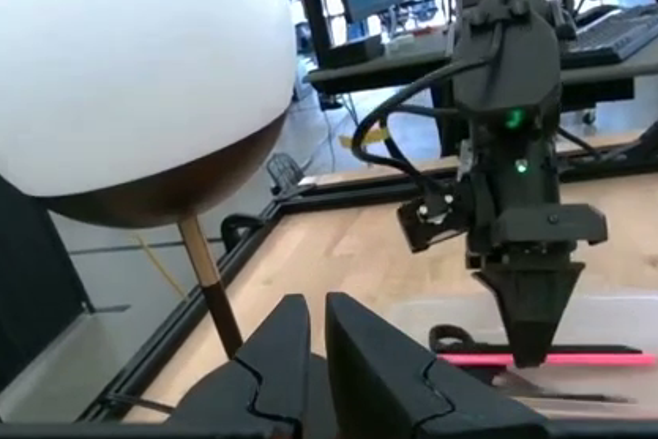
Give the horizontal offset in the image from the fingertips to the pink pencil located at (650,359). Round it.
27 cm right to line up with the pink pencil located at (650,359).
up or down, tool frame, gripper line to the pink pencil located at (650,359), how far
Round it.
17 cm down relative to the gripper axis.
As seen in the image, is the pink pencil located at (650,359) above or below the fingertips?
In the image, the pink pencil located at (650,359) is below the fingertips.
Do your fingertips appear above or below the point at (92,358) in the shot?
In the shot, the fingertips are above the point at (92,358).
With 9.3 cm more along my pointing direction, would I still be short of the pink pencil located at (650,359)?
yes
